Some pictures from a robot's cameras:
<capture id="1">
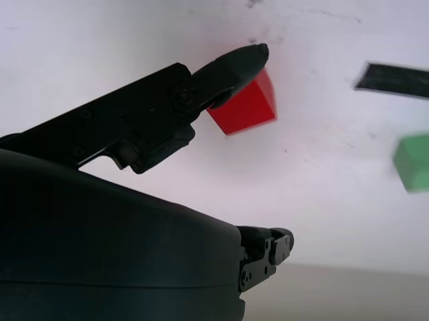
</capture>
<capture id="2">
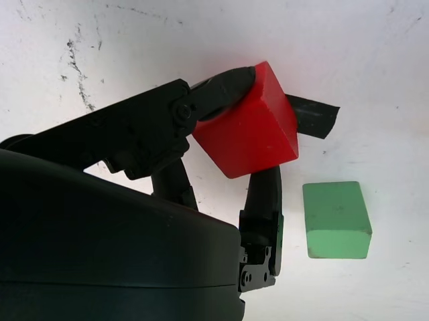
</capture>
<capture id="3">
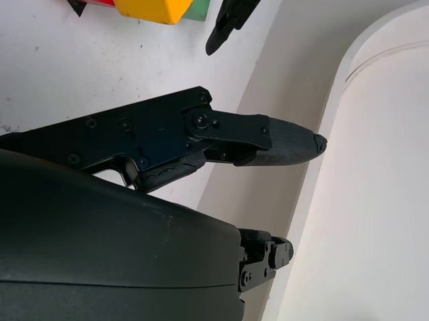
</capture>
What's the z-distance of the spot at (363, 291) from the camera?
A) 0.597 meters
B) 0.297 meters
A) 0.597 meters
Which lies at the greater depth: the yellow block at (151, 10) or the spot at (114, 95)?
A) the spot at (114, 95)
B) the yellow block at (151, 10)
A) the spot at (114, 95)
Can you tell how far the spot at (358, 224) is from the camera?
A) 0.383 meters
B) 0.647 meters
B) 0.647 meters
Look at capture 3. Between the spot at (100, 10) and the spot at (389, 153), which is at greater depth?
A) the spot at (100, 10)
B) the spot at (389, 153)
B) the spot at (389, 153)
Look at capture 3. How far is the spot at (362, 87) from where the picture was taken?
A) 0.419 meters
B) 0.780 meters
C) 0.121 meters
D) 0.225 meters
B) 0.780 meters
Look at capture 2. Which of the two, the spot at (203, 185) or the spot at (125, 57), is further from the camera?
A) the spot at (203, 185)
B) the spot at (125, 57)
A) the spot at (203, 185)
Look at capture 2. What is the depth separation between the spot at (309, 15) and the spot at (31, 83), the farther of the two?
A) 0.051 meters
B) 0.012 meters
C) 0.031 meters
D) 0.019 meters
A) 0.051 meters
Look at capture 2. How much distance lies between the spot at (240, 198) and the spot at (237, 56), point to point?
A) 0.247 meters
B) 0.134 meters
B) 0.134 meters
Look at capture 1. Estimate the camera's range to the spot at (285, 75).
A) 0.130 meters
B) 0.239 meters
B) 0.239 meters
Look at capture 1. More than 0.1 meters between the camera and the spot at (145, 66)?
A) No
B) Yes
B) Yes
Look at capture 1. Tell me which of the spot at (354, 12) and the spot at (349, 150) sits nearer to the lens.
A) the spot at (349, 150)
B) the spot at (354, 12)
B) the spot at (354, 12)
